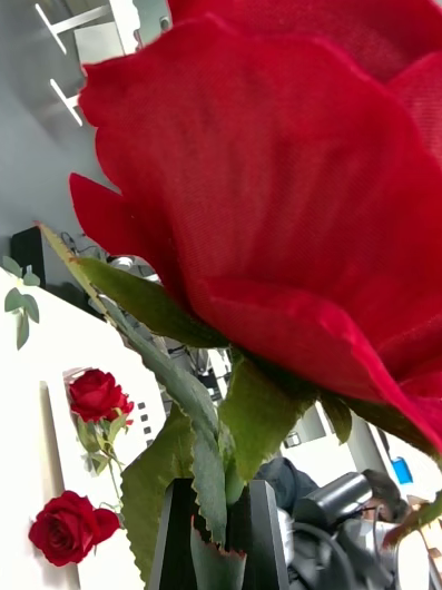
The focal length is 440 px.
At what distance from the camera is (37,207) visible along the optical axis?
2.867m

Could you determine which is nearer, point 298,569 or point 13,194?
point 298,569

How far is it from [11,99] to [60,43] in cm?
223.0

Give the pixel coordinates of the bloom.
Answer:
(293, 163)

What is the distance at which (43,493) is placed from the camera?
613 mm

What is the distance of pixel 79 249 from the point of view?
128.28 inches

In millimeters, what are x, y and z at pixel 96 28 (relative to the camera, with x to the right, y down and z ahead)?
(-1632, -3497, 5514)

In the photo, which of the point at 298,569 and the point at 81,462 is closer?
the point at 298,569

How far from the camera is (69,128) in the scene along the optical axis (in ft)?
13.631

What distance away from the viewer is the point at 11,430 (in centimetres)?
59.0

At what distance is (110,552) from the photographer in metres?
0.718

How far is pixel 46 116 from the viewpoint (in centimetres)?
361.0

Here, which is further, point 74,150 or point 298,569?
point 74,150

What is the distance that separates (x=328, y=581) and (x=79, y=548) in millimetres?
344

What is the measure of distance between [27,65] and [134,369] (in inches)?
145.14

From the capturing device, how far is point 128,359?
2.901 feet

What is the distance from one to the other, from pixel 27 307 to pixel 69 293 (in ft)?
5.731

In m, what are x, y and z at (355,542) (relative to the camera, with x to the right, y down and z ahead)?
(0.110, 0.203, 0.363)
